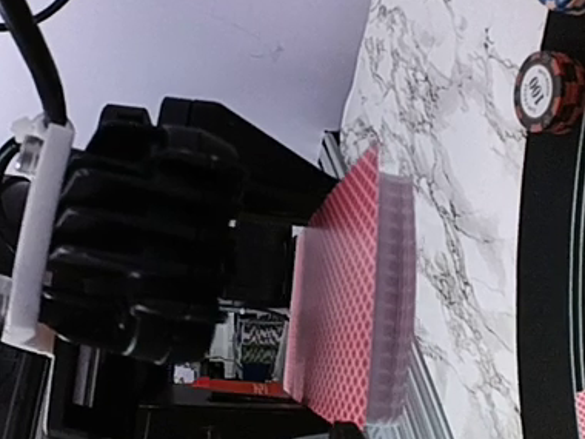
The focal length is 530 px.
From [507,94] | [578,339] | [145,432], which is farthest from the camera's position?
[507,94]

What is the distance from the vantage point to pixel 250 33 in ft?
1.987

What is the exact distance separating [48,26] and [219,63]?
218 mm

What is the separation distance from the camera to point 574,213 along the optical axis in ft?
0.753

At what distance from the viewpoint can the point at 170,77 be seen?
2.079 feet

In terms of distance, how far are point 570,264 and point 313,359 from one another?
0.490ft

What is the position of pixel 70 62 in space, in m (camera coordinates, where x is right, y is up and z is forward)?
(-0.276, 0.192, 0.599)

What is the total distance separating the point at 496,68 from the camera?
0.302m

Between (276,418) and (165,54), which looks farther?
(165,54)

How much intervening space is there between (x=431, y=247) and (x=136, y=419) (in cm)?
28.4

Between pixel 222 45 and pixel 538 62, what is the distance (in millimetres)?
452

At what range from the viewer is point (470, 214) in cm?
33.3

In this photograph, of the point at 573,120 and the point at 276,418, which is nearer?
the point at 276,418

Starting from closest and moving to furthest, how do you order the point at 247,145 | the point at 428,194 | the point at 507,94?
the point at 247,145, the point at 507,94, the point at 428,194

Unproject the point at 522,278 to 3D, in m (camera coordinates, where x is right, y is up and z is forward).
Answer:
(0.124, -0.033, 0.268)

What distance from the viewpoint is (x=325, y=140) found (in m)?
0.696

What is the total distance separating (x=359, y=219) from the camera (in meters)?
0.131

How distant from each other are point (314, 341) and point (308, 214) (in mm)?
39

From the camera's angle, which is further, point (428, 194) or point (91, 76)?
point (91, 76)

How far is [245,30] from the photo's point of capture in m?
0.603

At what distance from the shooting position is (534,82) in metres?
0.235

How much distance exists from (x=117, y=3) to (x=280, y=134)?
0.275 m

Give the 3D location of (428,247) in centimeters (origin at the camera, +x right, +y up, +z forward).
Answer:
(10.2, -2.1, 38.8)
